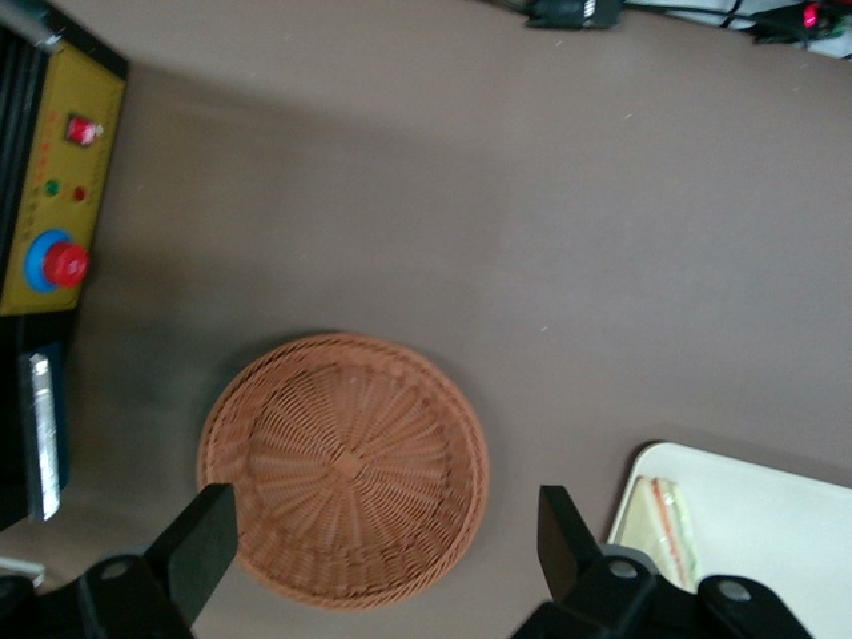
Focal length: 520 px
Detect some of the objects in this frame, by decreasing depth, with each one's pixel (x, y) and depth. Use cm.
white tray: [788, 533]; 58.5 cm
round brown wicker basket: [358, 470]; 55.9 cm
yellow black control box: [67, 123]; 44.4 cm

